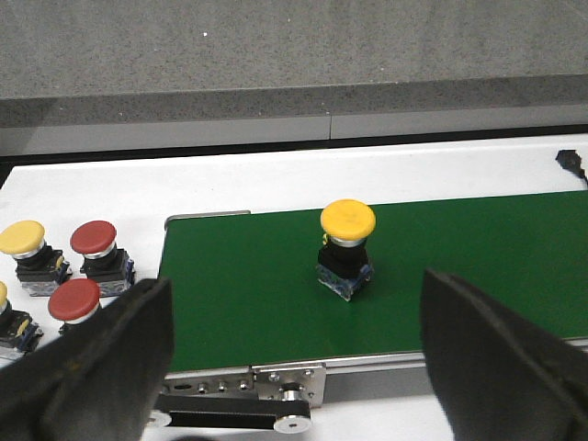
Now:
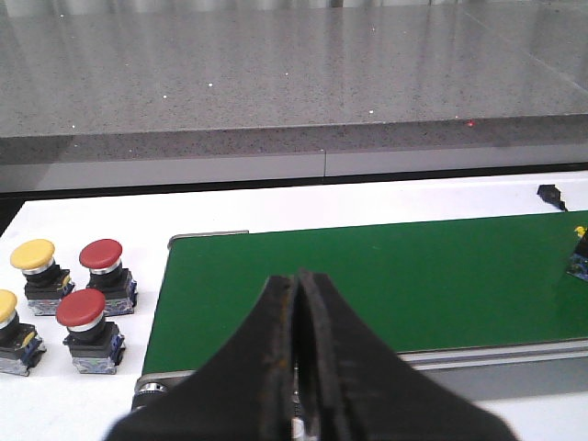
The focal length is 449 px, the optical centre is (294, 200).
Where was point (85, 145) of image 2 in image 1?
[72, 108]
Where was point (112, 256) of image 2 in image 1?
[105, 241]
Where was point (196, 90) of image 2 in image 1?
[189, 41]
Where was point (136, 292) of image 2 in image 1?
[134, 271]
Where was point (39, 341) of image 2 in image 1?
[35, 326]
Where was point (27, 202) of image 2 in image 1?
[14, 168]
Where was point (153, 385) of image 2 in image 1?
hidden
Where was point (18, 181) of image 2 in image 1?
[4, 145]
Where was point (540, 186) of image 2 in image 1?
[560, 152]
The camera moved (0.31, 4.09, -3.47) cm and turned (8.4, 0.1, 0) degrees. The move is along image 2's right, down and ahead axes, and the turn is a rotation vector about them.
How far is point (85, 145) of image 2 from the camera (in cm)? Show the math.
In image 1: (72, 108)
Lens distortion: small
Without the rotation = (72, 108) rotated by (-8.4, -0.1, 0) degrees = (75, 175)
Parallax in y = 175 − 145 = 30 px
Pixels from centre = 175 − 200 = -25 px
Depth = (focal length × move down − pixels from centre × move ahead) ÷ parallax = (449 × 4.09 − (-25) × (-3.47)) ÷ 30 = (1836.41 − 86.75) ÷ 30 = 1749.66 ÷ 30 = 58.3 cm
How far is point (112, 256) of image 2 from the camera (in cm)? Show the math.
In image 1: (105, 241)
Lens distortion: small
Without the rotation = (105, 241) rotated by (-8.4, -0.1, 0) degrees = (99, 309)
Parallax in y = 309 − 256 = 53 px
Pixels from centre = 309 − 200 = 109 px
Depth = (focal length × move down − pixels from centre × move ahead) ÷ parallax = (449 × 4.09 − 109 × (-3.47)) ÷ 53 = (1836.41 − (-378.23)) ÷ 53 = 2214.64 ÷ 53 = 41.8 cm
